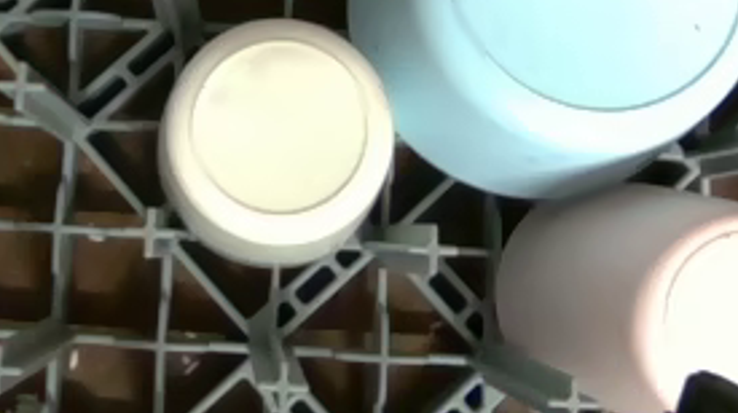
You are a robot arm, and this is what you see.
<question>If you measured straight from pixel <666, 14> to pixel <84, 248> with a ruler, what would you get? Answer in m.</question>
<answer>0.203 m</answer>
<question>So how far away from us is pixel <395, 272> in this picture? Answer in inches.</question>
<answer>12.3 in</answer>
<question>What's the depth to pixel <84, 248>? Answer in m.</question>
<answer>0.307 m</answer>
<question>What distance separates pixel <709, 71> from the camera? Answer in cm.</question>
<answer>24.6 cm</answer>
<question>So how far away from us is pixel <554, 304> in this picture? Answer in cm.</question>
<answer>27.5 cm</answer>
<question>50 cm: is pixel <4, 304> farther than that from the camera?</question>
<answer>no</answer>
